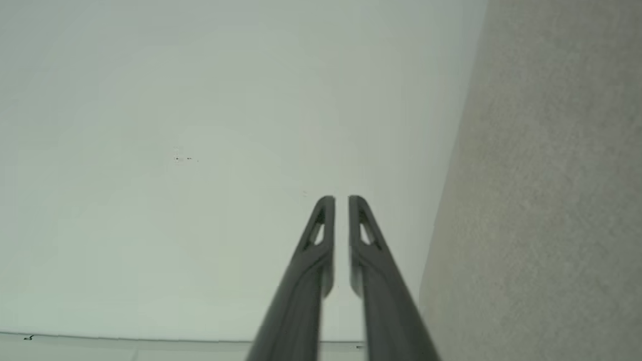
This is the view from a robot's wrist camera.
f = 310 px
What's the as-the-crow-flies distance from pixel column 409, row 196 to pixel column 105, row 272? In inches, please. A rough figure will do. 30 in
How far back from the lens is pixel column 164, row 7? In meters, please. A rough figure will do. 0.50 m
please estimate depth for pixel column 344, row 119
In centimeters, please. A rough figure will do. 59 cm
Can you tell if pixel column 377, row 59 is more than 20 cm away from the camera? yes
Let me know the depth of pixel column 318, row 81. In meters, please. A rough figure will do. 0.55 m
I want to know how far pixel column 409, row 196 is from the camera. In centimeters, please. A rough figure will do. 67 cm
